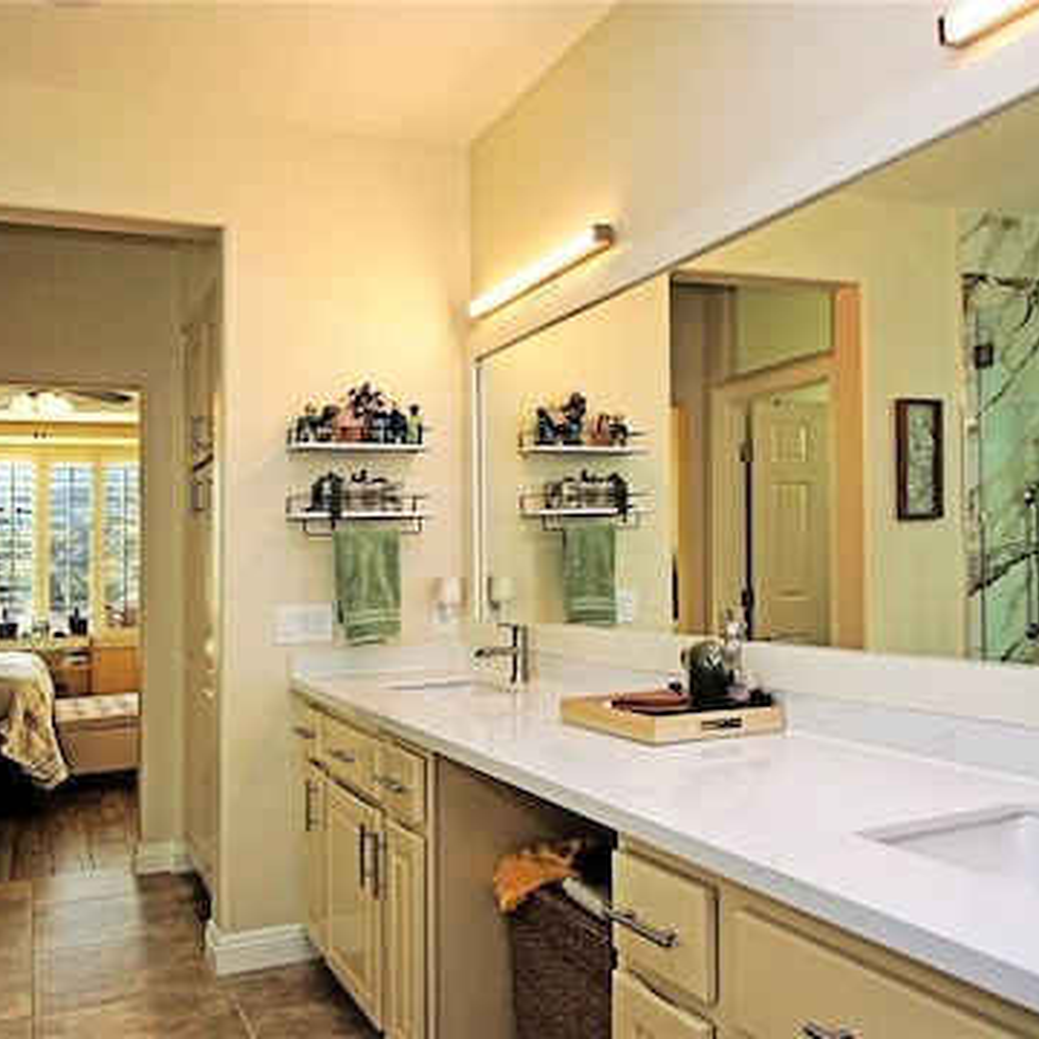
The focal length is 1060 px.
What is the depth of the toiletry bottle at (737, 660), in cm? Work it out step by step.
Endpoints: (733, 608), (741, 702)
True span ≈ 20.4 cm
Apparent span = √((741 − 733)² + (702 − 608)²) = 94 px
Depth = focal length × true span ÷ apparent span = 1060 × 20.4 ÷ 94 = 230.0 cm
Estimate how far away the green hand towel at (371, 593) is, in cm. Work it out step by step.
Endpoints: (366, 528), (368, 644)
True span ≈ 37.2 cm
Apparent span = √((368 − 366)² + (644 − 528)²) = 116 px
Depth = focal length × true span ÷ apparent span = 1060 × 37.2 ÷ 116 = 339.9 cm
